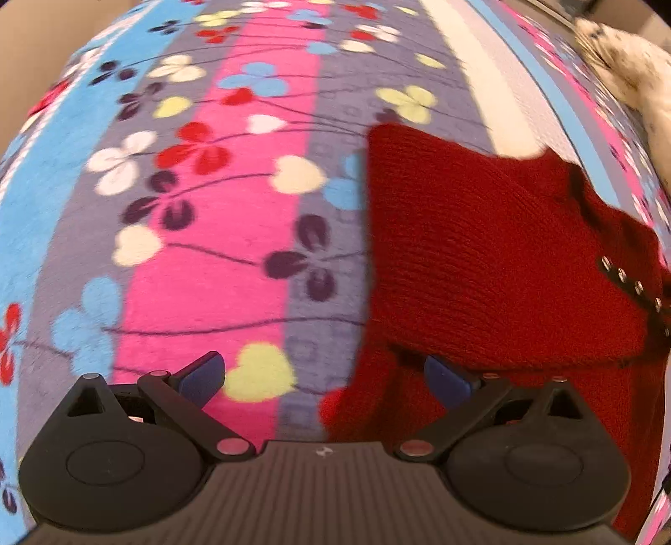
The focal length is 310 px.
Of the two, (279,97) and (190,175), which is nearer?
(190,175)

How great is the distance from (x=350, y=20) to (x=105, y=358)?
0.535m

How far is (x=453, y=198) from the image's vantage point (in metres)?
0.194

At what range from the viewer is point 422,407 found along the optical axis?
0.519ft

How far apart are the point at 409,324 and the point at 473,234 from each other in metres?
0.074

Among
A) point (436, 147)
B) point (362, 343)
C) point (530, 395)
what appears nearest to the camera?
point (530, 395)

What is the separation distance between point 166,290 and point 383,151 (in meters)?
0.182

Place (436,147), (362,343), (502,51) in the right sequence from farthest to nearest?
1. (502,51)
2. (436,147)
3. (362,343)

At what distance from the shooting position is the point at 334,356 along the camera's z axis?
196mm

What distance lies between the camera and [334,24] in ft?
1.149

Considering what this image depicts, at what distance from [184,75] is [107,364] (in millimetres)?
307

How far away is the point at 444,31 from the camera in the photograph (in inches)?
16.24

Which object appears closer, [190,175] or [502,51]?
[190,175]

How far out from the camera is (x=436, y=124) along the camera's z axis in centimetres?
29.1

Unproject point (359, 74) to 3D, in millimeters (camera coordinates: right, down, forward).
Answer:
(38, -239, 304)

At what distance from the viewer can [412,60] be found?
0.338 meters

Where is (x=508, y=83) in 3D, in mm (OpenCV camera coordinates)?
(303, -327, 377)

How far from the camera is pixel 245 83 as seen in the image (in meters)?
0.275

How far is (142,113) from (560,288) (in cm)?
41.9

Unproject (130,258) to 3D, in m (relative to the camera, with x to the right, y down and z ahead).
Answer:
(-0.143, -0.016, 0.195)

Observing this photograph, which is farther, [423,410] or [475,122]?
[475,122]

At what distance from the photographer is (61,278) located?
0.585 feet

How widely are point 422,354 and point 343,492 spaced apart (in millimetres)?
132
